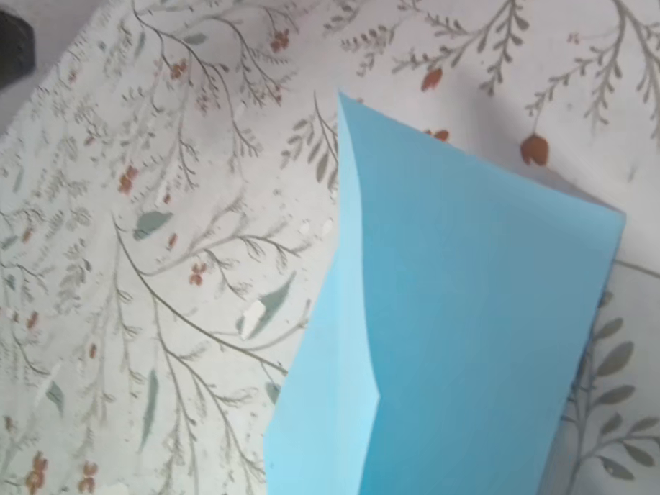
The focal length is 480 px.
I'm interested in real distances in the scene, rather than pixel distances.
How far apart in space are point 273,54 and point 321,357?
0.17m

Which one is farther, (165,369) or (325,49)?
(325,49)

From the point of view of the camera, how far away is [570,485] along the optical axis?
0.12 meters

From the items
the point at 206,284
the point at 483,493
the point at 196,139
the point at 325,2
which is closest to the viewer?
the point at 483,493

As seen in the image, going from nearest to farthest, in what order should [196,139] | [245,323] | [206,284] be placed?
[245,323] → [206,284] → [196,139]

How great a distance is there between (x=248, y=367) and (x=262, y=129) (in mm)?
115

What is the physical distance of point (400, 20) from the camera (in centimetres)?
22.1

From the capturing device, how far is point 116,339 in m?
0.25

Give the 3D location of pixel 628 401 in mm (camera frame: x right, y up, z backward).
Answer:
(77, -37, -119)

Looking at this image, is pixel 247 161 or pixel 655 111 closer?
pixel 655 111

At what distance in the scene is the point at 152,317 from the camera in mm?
244

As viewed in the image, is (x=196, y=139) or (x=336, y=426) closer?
(x=336, y=426)

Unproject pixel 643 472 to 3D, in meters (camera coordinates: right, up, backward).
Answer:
(0.076, -0.051, -0.112)

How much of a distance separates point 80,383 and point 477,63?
0.24 meters

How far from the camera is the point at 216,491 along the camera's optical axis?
0.18 meters

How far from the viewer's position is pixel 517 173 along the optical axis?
16.1 centimetres

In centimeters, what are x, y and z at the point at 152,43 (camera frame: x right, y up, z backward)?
(-12.7, 13.6, -36.1)

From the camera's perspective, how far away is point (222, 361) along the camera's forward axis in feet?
0.67

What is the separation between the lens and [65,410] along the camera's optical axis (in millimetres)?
256

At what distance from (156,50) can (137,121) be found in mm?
58

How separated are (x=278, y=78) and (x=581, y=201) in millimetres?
168

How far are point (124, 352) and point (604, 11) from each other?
0.810 ft

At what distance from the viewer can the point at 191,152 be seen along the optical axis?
0.919 feet
